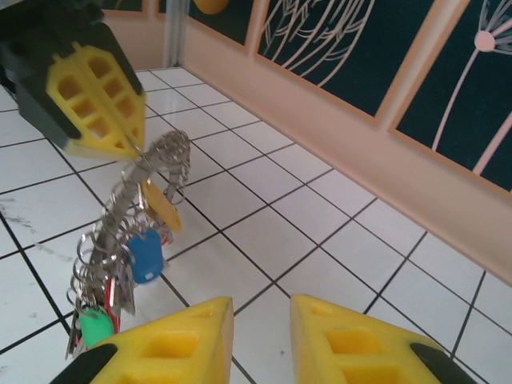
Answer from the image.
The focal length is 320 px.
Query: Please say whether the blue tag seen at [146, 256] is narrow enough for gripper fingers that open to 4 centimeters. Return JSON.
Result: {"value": true}
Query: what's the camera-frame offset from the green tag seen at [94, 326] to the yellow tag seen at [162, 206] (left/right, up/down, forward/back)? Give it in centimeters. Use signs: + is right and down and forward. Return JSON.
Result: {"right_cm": 3.9, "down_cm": -7.4, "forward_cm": 1.1}
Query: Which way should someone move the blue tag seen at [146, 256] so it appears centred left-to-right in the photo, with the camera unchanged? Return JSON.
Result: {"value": "right"}
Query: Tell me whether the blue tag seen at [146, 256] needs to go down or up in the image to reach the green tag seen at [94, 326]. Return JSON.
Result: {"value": "down"}
